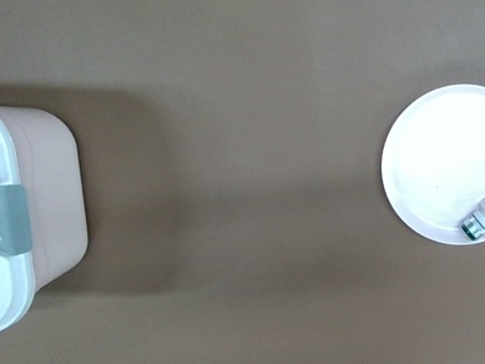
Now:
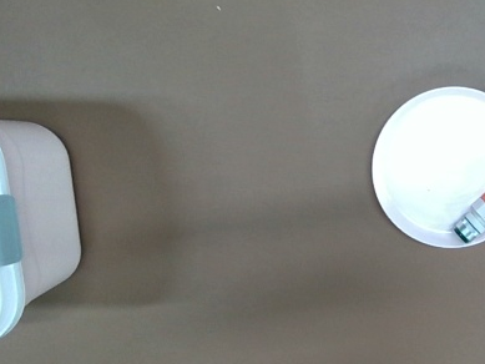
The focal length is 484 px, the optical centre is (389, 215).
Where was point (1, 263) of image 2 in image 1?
[12, 253]
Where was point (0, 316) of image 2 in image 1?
[11, 304]
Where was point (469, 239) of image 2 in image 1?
[476, 237]
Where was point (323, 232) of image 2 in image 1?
[330, 226]
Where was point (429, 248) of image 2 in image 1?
[436, 244]
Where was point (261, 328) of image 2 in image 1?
[266, 319]
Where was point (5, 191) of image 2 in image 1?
[16, 181]
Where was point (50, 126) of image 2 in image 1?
[58, 113]
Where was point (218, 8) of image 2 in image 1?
out of view
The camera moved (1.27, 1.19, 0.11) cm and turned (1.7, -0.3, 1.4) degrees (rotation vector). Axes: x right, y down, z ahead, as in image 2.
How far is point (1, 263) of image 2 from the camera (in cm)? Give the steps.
Match in image 1: (12, 253)
Lens distortion: too large to triangulate
Estimated depth ≈ 43.3 cm
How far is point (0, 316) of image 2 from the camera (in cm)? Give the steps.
Match in image 1: (11, 304)
Lens distortion: too large to triangulate
Estimated depth ≈ 44.7 cm
